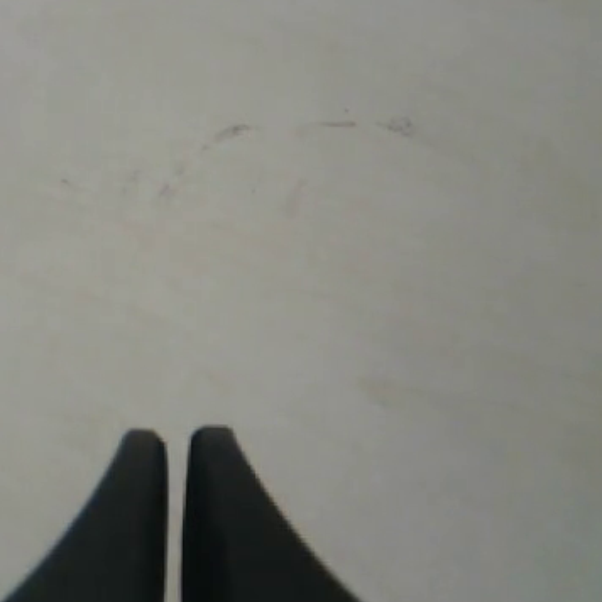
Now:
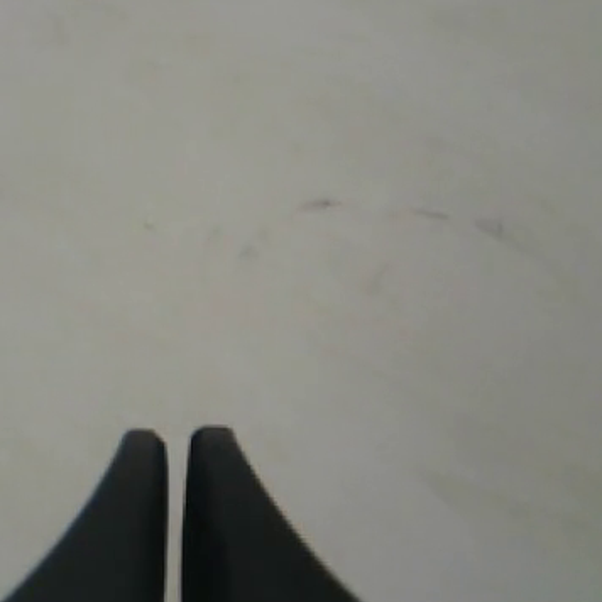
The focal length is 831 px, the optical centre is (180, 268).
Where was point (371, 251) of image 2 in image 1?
[285, 170]
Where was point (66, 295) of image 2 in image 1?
[1, 263]
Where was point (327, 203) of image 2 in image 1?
[237, 129]
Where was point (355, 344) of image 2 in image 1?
[282, 265]
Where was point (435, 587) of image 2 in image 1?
[386, 491]
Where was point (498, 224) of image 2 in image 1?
[402, 122]
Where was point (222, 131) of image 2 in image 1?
[127, 72]
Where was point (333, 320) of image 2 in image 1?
[258, 245]
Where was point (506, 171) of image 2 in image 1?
[404, 67]
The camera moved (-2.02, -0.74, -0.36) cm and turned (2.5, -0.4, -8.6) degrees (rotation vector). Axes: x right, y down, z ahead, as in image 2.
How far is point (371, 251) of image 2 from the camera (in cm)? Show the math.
Match in image 1: (285, 170)
Lens distortion: small
Corrected for the turn = (285, 170) rotated by (-2.5, 0.4, 8.6) degrees = (301, 224)
Disparity in x = 301 - 371 = -70 px
Pixels from centre = 301 - 180 = 121 px
Depth = (focal length · move right - pixels from centre · move ahead) / disparity = (831 · (-2.02) - 121 · (-0.36)) / (-70) = (-1678.62 - (-43.56)) / (-70) = -1635.06 / (-70) = 23.4 cm
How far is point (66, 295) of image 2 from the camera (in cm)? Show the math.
Match in image 1: (1, 263)
Lens distortion: small
Corrected for the turn = (1, 263) rotated by (-2.5, 0.4, 8.6) degrees = (7, 273)
Disparity in x = 7 - 66 = -59 px
Pixels from centre = 7 - 180 = -173 px
Depth = (focal length · move right - pixels from centre · move ahead) / disparity = (831 · (-2.02) - (-173) · (-0.36)) / (-59) = (-1678.62 - 62.28) / (-59) = -1740.9 / (-59) = 29.5 cm
